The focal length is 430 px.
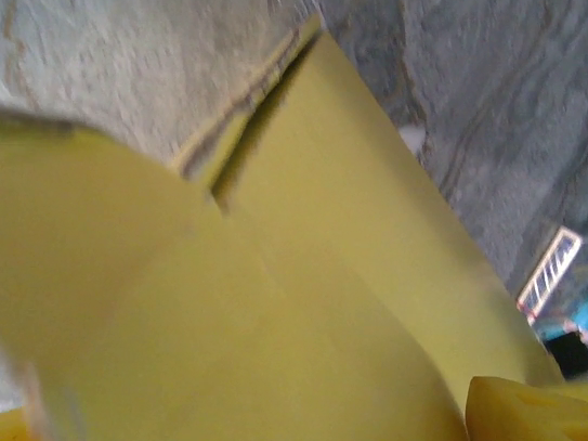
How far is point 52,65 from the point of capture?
0.138 meters

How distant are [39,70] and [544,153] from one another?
27.0cm

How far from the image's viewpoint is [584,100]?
0.835 ft

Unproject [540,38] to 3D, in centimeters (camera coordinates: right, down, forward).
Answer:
(12.6, -9.3, 21.6)

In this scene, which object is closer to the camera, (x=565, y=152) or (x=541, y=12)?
(x=541, y=12)

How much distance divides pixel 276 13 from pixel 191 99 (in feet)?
0.148

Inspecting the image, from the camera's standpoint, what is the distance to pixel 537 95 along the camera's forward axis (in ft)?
0.775

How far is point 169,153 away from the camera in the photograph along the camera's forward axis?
168 millimetres

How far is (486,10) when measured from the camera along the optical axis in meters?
0.195

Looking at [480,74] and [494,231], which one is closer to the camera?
[480,74]

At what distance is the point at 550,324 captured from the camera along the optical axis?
0.349 metres

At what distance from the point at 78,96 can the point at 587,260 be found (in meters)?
0.351

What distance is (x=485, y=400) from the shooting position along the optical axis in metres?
0.077

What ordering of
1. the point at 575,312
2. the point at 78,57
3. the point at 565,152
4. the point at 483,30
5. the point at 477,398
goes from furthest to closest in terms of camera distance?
the point at 575,312 > the point at 565,152 > the point at 483,30 > the point at 78,57 > the point at 477,398

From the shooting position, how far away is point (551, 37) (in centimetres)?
21.9

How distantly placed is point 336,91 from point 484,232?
0.157m

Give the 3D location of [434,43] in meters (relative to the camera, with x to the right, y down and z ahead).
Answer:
(0.064, -0.080, 0.193)

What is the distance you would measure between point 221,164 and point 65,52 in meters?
0.067

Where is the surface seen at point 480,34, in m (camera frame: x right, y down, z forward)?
(0.088, -0.088, 0.200)

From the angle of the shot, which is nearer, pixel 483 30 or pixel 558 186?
pixel 483 30

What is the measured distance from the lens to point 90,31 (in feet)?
0.450

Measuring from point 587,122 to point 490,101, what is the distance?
92 mm

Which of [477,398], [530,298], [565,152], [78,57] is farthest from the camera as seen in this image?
[530,298]
